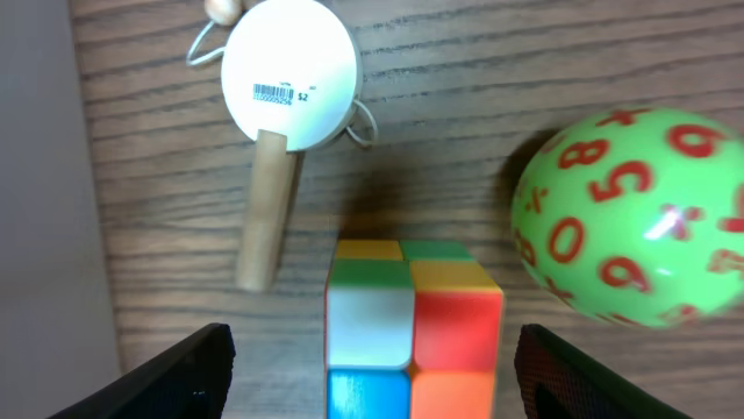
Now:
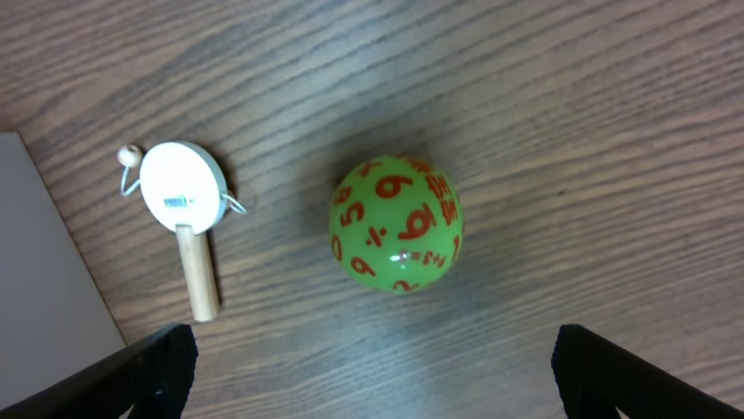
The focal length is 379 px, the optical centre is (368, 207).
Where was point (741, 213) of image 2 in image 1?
out of view
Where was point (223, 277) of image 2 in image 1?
[293, 234]
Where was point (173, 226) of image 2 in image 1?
[255, 131]
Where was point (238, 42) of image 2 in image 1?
out of view
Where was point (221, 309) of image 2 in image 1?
[275, 279]
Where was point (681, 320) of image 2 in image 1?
out of view
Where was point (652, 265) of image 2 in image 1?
out of view
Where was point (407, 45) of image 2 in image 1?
out of view
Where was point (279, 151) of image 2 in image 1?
[440, 72]
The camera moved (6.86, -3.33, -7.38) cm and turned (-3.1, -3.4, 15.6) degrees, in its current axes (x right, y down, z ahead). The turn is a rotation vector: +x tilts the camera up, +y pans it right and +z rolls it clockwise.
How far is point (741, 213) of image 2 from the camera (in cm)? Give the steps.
Match in image 1: out of view, so can't triangulate
Depth by eye ≈ 22.1 cm
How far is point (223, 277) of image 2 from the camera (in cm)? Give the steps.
Match in image 1: (293, 234)
Lens distortion: small
With the camera's turn undone = (293, 234) rotated by (3.1, 3.4, -15.6) degrees = (323, 229)
Shift in x = 323 - 223 = 100 px
Pixels from centre = 323 - 368 = -45 px
Depth = (focal length · move right - pixels from centre · move ahead) / shift = (379 · 6.86 - (-45) · (-7.38)) / 100 = (2599.94 - 332.1) / 100 = 2267.84 / 100 = 22.7 cm
